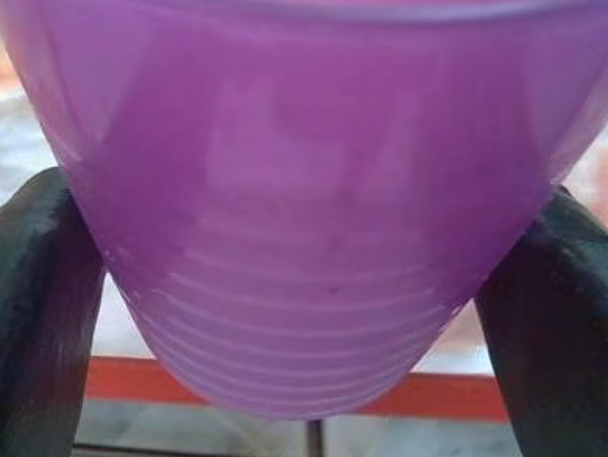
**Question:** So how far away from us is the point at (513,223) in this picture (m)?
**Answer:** Measured from the camera, the point at (513,223) is 0.068 meters away.

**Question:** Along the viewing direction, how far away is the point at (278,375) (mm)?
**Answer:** Seen from the camera, the point at (278,375) lies at a depth of 85 millimeters.

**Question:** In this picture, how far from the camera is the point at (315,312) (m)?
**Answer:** The estimated depth of the point at (315,312) from the camera is 0.070 meters.

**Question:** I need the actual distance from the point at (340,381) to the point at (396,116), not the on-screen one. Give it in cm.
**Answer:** The distance from the point at (340,381) to the point at (396,116) is 4.7 centimeters.

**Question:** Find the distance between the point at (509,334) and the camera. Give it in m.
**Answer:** Seen from the camera, the point at (509,334) lies at a depth of 0.081 meters.

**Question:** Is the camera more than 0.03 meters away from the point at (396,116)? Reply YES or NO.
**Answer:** YES

